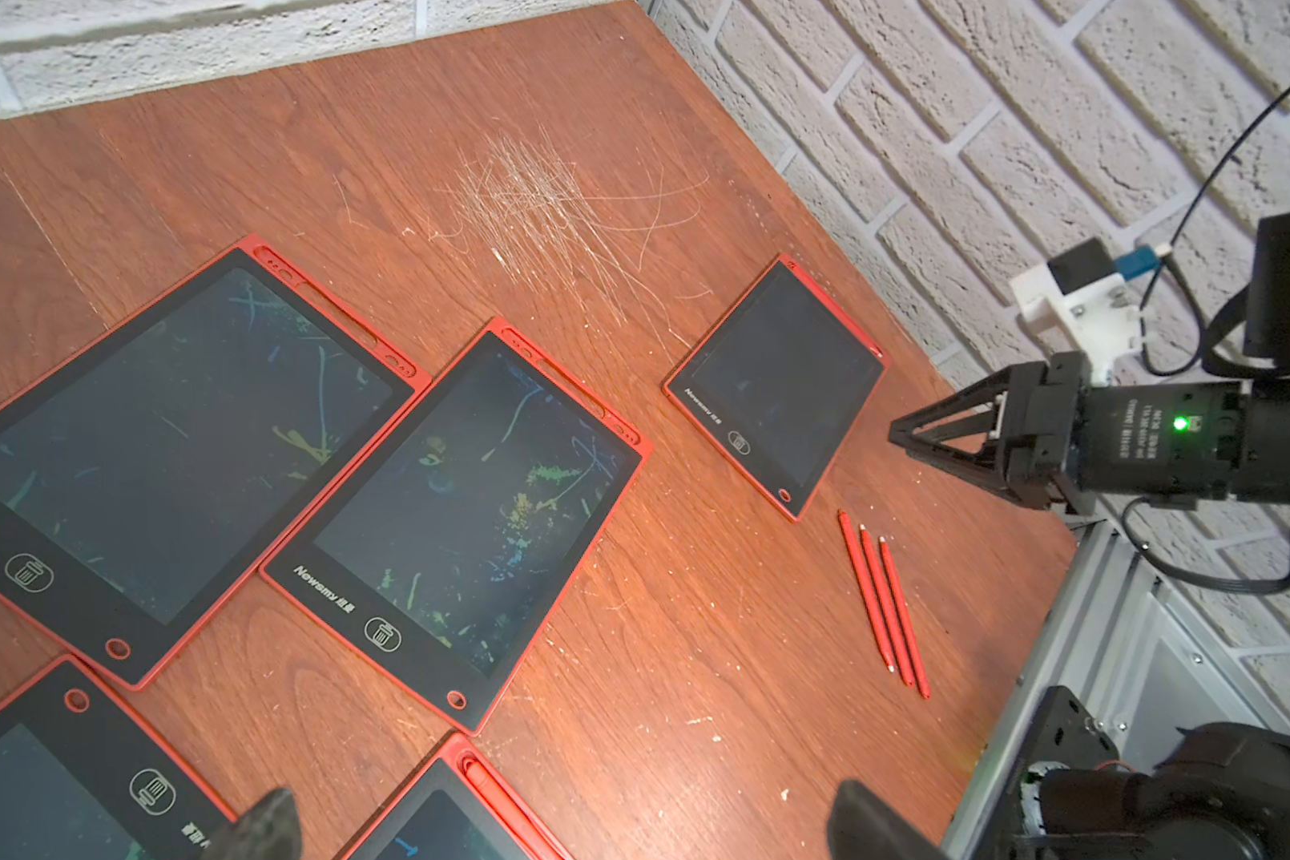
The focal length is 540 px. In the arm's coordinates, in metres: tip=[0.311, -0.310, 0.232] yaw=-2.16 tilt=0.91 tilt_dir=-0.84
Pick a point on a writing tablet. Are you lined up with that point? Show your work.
Writing tablet: at (109, 502)
Spot straight below the gripper: (445, 760)
Offset right in the picture ≈ -0.178 m
Offset up in the picture ≈ 0.112 m
Picture right, in the arm's axes = (cos(yaw), sin(yaw)) = (cos(-2.16), sin(-2.16)) = (-0.556, -0.831)
Picture up, in the arm's axes = (-sin(yaw), cos(yaw)) = (0.831, -0.556)
Move = offset right * picture right + offset up * picture up = -0.178 * (-0.556, -0.831) + 0.112 * (0.831, -0.556) = (0.192, 0.086) m
Goal = tip + move = (0.311, -0.310) + (0.192, 0.086) = (0.503, -0.224) m
Distance to move = sqrt(0.192^2 + 0.086^2) = 0.210 m
Lined up (within 0.02 m)? 0.210 >= 0.02, so no
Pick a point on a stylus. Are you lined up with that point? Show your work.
Stylus: at (851, 542)
Spot straight below the gripper: (445, 760)
Offset right in the picture ≈ 0.299 m
Offset up in the picture ≈ 0.142 m
Picture right, in the arm's axes = (cos(yaw), sin(yaw)) = (cos(-2.16), sin(-2.16)) = (-0.556, -0.831)
Picture up, in the arm's axes = (-sin(yaw), cos(yaw)) = (0.831, -0.556)
Move = offset right * picture right + offset up * picture up = 0.299 * (-0.556, -0.831) + 0.142 * (0.831, -0.556) = (-0.048, -0.327) m
Goal = tip + move = (0.311, -0.310) + (-0.048, -0.327) = (0.263, -0.637) m
Distance to move = sqrt((-0.048)^2 + (-0.327)^2) = 0.331 m
Lined up (within 0.02 m)? 0.331 >= 0.02, so no
